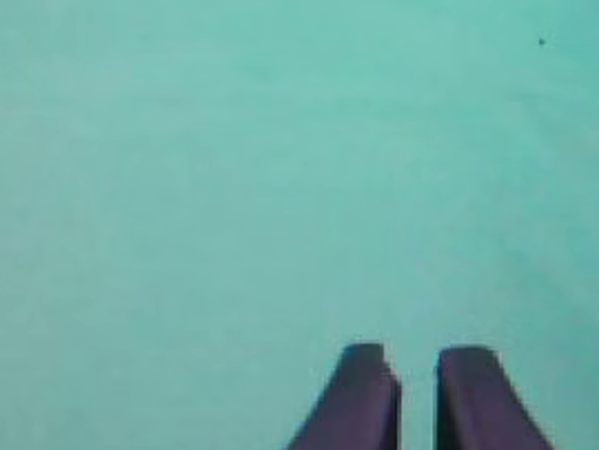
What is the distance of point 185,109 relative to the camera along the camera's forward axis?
38.5 centimetres

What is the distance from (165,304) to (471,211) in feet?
0.316

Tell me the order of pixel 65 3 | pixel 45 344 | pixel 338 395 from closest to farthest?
pixel 338 395, pixel 45 344, pixel 65 3

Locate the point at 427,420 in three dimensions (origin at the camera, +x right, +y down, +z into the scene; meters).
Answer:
(0.033, 0.049, 0.284)

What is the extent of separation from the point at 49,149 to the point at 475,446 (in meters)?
0.299

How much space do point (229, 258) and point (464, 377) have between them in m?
0.228

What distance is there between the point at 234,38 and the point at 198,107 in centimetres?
4.5

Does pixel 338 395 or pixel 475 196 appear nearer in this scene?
pixel 338 395

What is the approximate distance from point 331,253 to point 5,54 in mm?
163

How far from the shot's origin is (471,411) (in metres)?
0.098

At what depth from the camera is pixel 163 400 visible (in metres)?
0.295

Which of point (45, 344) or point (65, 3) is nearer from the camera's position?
point (45, 344)

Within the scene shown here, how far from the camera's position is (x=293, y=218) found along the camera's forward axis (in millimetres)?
340

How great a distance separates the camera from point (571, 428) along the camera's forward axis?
27.8 cm

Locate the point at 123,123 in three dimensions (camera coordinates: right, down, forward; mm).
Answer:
(-60, -35, 380)

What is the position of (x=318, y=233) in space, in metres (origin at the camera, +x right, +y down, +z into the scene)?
(0.006, 0.003, 0.335)

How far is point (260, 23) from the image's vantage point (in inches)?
16.65

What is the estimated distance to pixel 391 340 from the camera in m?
0.303

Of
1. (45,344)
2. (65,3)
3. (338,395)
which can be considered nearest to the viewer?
(338,395)

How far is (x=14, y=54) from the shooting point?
1.359 feet

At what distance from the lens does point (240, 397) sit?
0.963ft
